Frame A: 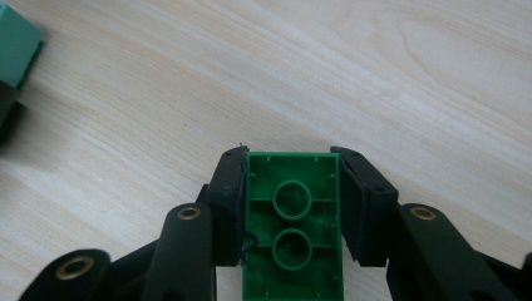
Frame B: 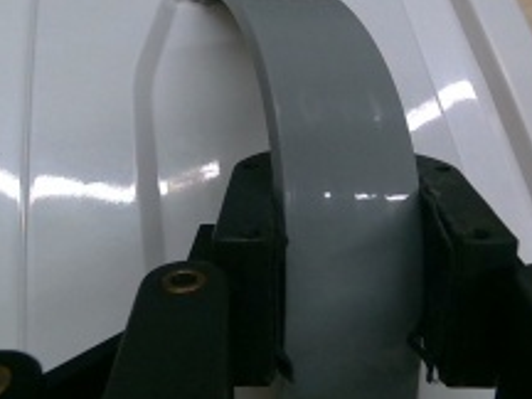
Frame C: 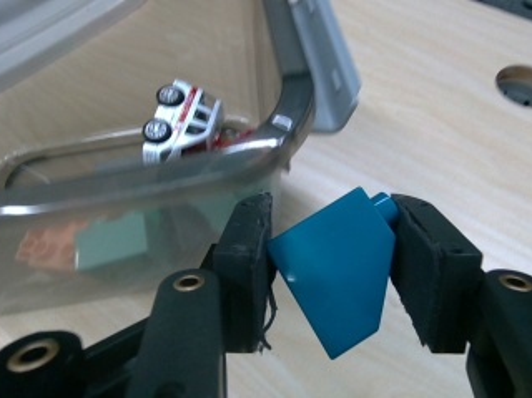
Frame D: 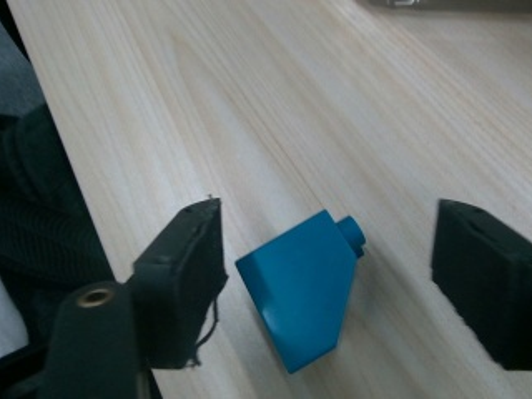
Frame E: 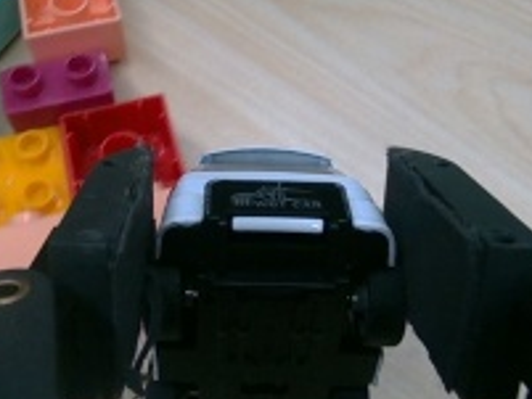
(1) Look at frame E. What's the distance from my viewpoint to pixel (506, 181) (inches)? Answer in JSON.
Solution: {"answer_in": 7.6}
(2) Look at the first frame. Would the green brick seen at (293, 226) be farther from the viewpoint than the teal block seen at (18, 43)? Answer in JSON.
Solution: {"answer": false}
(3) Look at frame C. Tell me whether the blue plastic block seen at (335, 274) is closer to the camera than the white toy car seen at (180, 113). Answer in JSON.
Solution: {"answer": true}
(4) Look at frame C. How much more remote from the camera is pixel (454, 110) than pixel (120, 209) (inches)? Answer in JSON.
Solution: {"answer_in": 6.4}
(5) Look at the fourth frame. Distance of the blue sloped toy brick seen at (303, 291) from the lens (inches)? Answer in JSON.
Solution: {"answer_in": 3.6}
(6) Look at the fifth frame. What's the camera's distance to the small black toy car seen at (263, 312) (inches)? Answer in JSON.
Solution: {"answer_in": 3.5}
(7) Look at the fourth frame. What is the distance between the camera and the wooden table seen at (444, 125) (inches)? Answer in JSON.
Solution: {"answer_in": 5.2}
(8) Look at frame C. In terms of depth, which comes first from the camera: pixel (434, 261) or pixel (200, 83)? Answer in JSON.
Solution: {"answer": "pixel (434, 261)"}
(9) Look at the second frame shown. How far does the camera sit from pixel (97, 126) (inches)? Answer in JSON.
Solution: {"answer_in": 6.7}
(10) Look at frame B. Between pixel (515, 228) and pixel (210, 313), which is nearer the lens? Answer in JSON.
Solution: {"answer": "pixel (210, 313)"}
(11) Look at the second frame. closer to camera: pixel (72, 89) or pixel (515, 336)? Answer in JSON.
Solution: {"answer": "pixel (515, 336)"}
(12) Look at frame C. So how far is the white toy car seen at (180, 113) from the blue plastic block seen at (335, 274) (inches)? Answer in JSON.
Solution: {"answer_in": 6.8}
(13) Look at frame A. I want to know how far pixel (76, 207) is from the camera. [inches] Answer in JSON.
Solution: {"answer_in": 4.6}
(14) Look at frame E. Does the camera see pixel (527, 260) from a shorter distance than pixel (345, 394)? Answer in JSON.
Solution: {"answer": true}
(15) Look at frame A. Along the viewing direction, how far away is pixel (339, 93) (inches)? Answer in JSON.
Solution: {"answer_in": 5.0}
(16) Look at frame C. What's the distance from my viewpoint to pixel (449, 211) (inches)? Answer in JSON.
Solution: {"answer_in": 8.8}
